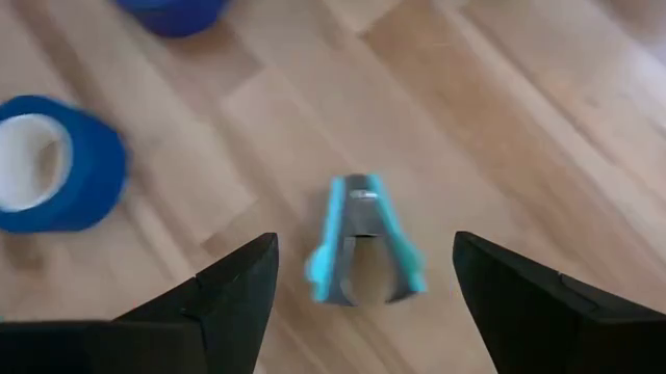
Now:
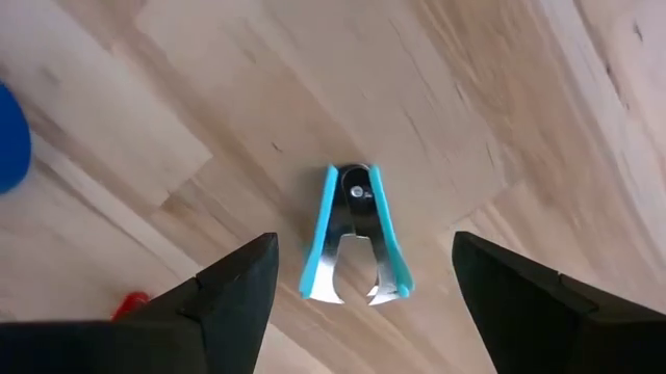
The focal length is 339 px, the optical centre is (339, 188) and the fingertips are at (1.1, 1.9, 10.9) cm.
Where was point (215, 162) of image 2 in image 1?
[255, 205]
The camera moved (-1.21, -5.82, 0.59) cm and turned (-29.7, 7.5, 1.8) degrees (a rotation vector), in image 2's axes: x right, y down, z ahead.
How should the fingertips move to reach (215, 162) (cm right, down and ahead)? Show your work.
Same point in image 1: (255, 205)
Lens distortion: small
With the camera's turn undone = (255, 205) rotated by (29.7, -7.5, -1.8) degrees = (189, 17)
Parallax in y = 17 - 162 = -145 px
Pixels from centre = 17 - 188 = -171 px
Depth = (focal length · move down - pixels from centre · move ahead) / parallax = (339 · (-5.82) - (-171) · 0.59) / (-145) = (-1972.98 - (-100.89)) / (-145) = -1872.09 / (-145) = 12.9 cm
Right of the camera = (x - centre x) · depth / focal length = (215 - 339) · 12.9 / 339 = -4.7 cm
Down from the camera = (y - centre y) · depth / focal length = (162 - 188) · 12.9 / 339 = -1.0 cm
From the fingertips = (right, down, depth) - fingertips = (-4.7, -1.0, 12.9) - (1.1, 1.9, 10.9) = (-5.8, -2.9, 2.0) cm
Between the fingers? no
